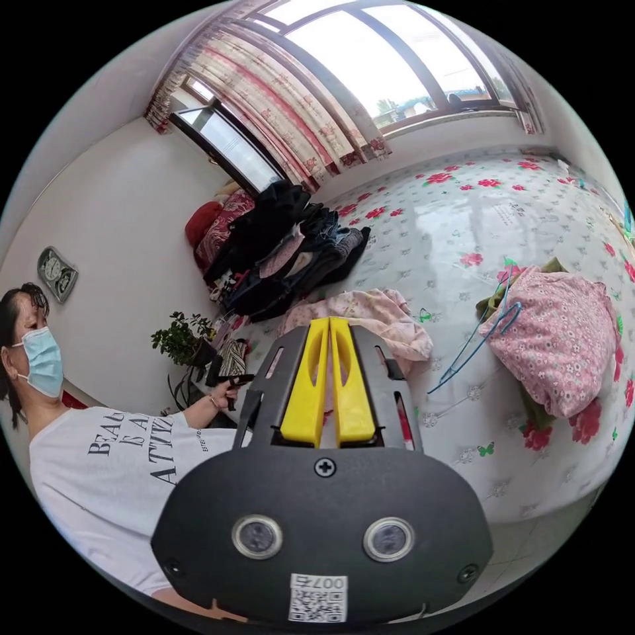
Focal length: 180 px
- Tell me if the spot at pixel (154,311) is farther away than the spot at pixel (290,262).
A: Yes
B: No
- A
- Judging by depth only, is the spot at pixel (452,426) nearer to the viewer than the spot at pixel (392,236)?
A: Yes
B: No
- A
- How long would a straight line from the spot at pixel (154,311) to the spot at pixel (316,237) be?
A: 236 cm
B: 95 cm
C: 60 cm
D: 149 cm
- D
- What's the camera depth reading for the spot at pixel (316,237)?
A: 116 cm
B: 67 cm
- B
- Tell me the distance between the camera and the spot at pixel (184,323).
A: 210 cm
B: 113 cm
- B
